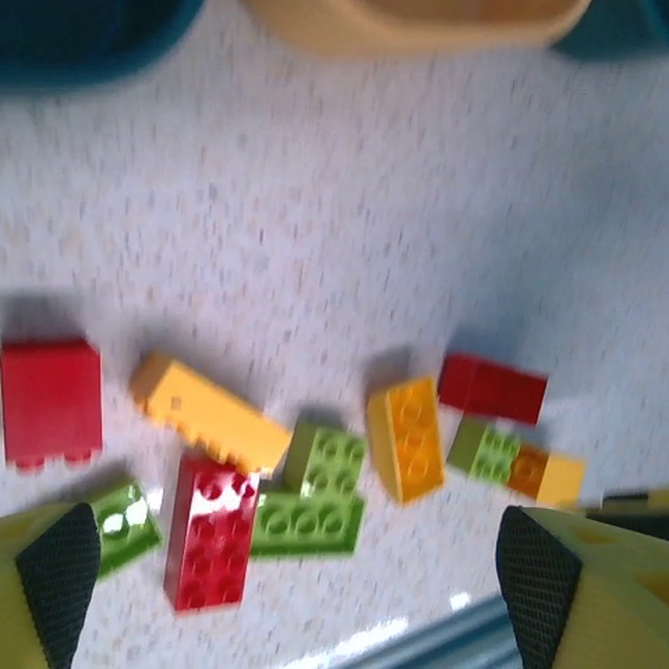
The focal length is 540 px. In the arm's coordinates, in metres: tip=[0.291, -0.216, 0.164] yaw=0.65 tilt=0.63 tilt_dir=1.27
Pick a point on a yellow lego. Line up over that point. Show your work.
Yellow lego: pixel (173, 396)
Spot straight below the gripper: (113, 377)
Error right in the image ≈ 0.015 m
Error up in the image ≈ -0.003 m
Image right, in the arm's axes = (cos(yaw), sin(yaw)) = (cos(0.65), sin(0.65)) = (0.796, 0.605)
Image up, in the arm's axes = (-sin(yaw), cos(yaw)) = (-0.605, 0.796)
Move = error right · image right + error up · image up = 0.015 · (0.796, 0.605) + (-0.003) · (-0.605, 0.796) = (0.014, 0.007) m
Target = tip + move = (0.291, -0.216) + (0.014, 0.007) = (0.305, -0.209) m
Length of the move = √(0.014² + 0.007²) = 0.016 m
Lined up before moving (within 0.02 m)? 0.016 < 0.02, so yes
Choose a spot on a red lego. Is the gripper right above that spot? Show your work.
Red lego: pixel (49, 379)
Spot straight below the gripper: (113, 377)
Error right in the image ≈ -0.028 m
Error up in the image ≈ 0.008 m
Image right, in the arm's axes = (cos(yaw), sin(yaw)) = (cos(0.65), sin(0.65)) = (0.796, 0.605)
Image up, in the arm's axes = (-sin(yaw), cos(yaw)) = (-0.605, 0.796)
Move = error right · image right + error up · image up = -0.028 · (0.796, 0.605) + 0.008 · (-0.605, 0.796) = (-0.027, -0.011) m
Target = tip + move = (0.291, -0.216) + (-0.027, -0.011) = (0.264, -0.227) m
Length of the move = √((-0.027)² + (-0.011)²) = 0.029 m
Lined up (within 0.02 m)? 0.029 ≥ 0.02, so no
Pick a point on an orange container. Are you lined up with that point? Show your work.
Orange container: pixel (337, 28)
Spot straight below the gripper: (113, 377)
Error right in the image ≈ 0.073 m
Error up in the image ≈ 0.132 m
Image right, in the arm's axes = (cos(yaw), sin(yaw)) = (cos(0.65), sin(0.65)) = (0.796, 0.605)
Image up, in the arm's axes = (-sin(yaw), cos(yaw)) = (-0.605, 0.796)
Move = error right · image right + error up · image up = 0.073 · (0.796, 0.605) + 0.132 · (-0.605, 0.796) = (-0.022, 0.149) m
Target = tip + move = (0.291, -0.216) + (-0.022, 0.149) = (0.269, -0.067) m
Length of the move = √((-0.022)² + 0.149²) = 0.151 m
Lined up (within 0.02 m)? 0.151 ≥ 0.02, so no
